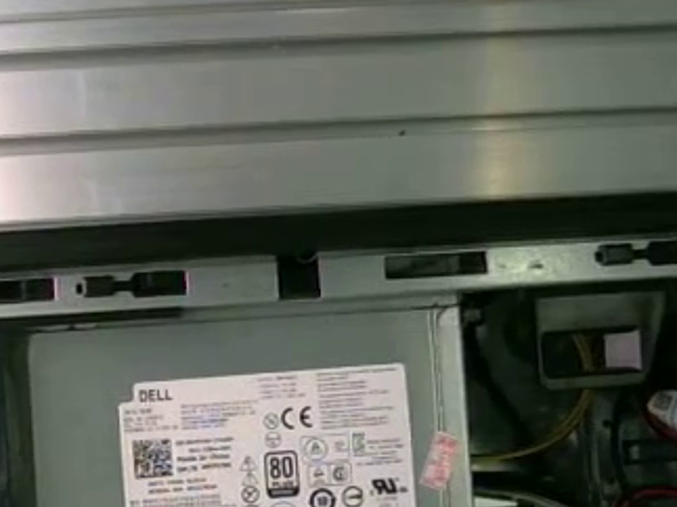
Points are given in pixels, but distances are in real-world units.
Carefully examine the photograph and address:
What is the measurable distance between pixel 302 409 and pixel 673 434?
171mm

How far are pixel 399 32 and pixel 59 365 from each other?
25.8 cm

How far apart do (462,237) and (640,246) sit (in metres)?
0.048

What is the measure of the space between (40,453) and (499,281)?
0.128 meters

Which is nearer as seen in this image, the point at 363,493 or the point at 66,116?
the point at 363,493

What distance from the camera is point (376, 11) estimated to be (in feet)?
1.335

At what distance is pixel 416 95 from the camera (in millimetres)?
405

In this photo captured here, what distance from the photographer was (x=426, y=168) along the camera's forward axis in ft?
1.313

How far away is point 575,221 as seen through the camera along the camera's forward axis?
0.227 meters

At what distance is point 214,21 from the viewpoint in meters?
0.394

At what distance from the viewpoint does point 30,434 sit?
8.07 inches

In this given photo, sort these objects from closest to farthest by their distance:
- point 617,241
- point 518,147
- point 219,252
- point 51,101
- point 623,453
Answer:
1. point 219,252
2. point 617,241
3. point 623,453
4. point 51,101
5. point 518,147

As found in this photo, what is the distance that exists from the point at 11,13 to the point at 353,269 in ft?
0.827

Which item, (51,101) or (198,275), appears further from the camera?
(51,101)

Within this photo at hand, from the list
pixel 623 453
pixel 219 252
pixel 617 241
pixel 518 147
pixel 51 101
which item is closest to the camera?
pixel 219 252

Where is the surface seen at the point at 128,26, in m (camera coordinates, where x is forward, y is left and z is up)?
(0.387, 0.097, 0.105)

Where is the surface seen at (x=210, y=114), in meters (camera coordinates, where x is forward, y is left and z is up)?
(0.387, 0.059, 0.064)

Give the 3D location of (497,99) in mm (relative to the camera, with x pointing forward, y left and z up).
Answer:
(411, -73, 71)

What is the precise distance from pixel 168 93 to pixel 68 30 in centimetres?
5.5

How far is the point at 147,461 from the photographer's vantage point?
0.689ft

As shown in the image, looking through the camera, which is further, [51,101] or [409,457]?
[51,101]

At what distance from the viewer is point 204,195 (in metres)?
0.381

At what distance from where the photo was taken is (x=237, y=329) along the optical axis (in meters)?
0.219
